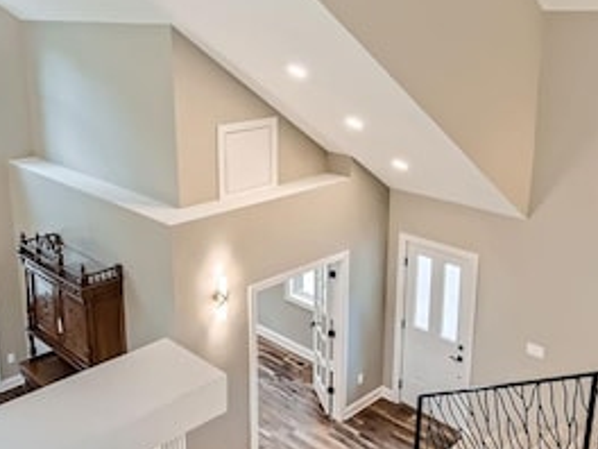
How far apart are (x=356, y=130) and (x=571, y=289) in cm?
232

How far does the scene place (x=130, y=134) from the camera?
19.5 feet

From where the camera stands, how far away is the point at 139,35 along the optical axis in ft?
18.0

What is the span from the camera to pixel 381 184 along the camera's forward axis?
725 cm

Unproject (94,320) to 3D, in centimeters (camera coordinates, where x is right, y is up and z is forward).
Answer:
(-183, -86, 610)

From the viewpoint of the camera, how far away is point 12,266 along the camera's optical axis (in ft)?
25.3

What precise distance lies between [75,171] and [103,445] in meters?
3.92

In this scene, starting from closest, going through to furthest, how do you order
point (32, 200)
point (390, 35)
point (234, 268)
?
point (390, 35)
point (234, 268)
point (32, 200)

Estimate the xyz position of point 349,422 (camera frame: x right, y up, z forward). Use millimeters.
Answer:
(553, -2157, 7468)

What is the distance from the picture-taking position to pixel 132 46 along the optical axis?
5.58 m

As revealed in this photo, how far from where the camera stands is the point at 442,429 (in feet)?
24.3

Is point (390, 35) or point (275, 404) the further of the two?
point (275, 404)

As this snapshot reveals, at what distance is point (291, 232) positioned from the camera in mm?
6423

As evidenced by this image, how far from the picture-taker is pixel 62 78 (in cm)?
669

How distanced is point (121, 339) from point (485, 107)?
378cm

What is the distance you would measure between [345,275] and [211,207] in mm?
1892

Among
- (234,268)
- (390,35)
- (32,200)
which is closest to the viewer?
(390,35)

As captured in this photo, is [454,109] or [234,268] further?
[234,268]

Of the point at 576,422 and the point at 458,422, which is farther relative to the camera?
the point at 458,422

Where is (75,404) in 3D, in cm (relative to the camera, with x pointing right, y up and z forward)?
(-123, -99, 378)

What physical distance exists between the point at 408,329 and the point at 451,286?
84 cm

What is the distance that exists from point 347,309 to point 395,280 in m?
0.68

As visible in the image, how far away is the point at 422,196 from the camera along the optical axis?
697 cm
